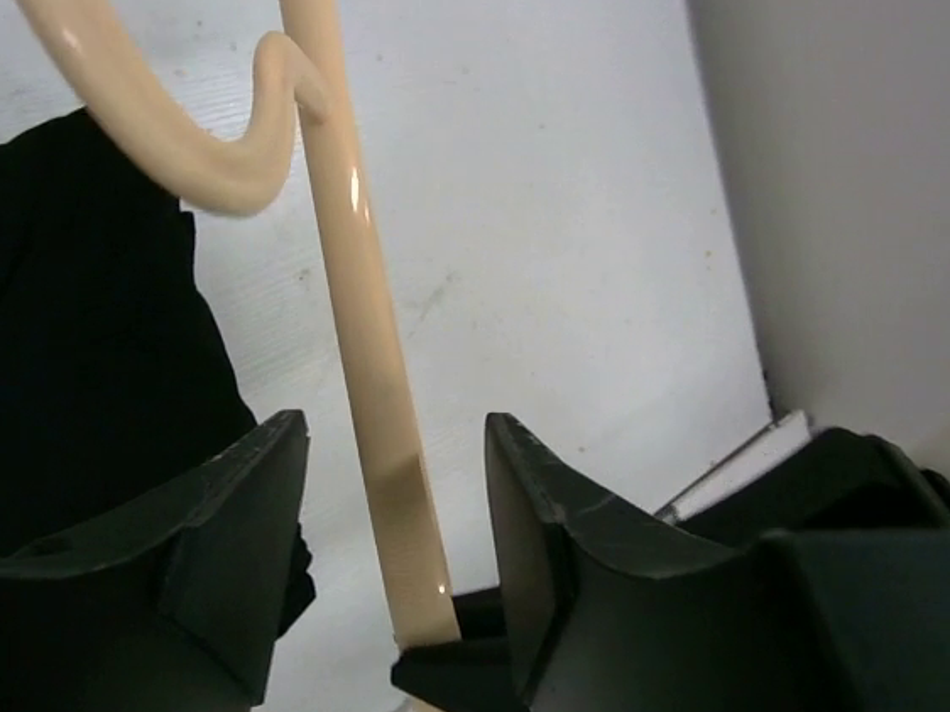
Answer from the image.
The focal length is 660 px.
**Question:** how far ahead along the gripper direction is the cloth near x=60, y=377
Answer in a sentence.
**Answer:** Projected onto the approach axis, the distance from the fingertips to the cloth comes to 75 millimetres.

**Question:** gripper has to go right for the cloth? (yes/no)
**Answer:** no

